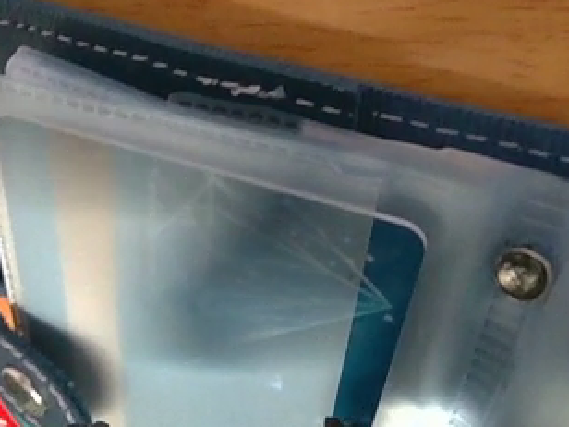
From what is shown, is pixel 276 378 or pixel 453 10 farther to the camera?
pixel 276 378

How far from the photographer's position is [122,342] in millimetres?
106

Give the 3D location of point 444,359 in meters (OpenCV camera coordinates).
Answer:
(0.019, 0.017, 0.089)

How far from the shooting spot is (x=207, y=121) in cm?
8.2

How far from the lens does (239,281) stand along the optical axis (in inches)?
3.60

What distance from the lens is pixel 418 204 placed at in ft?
0.256

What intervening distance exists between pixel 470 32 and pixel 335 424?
0.050m

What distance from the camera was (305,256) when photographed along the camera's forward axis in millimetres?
86

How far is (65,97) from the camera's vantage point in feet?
0.282

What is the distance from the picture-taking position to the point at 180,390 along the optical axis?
108mm

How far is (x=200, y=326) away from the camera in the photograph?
0.323 feet

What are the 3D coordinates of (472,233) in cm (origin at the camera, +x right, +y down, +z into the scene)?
(1.9, 0.2, 7.8)

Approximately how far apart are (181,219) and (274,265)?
0.042 feet

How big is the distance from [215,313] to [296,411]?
1.9 cm

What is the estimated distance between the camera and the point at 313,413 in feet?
0.331

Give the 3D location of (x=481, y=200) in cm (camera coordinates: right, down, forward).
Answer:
(2.0, -0.1, 7.6)

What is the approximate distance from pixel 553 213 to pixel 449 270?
0.013 metres

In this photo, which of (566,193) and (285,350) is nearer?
(566,193)

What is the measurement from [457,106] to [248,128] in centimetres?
2.2

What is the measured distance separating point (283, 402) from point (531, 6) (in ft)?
0.196

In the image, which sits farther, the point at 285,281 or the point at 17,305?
the point at 17,305
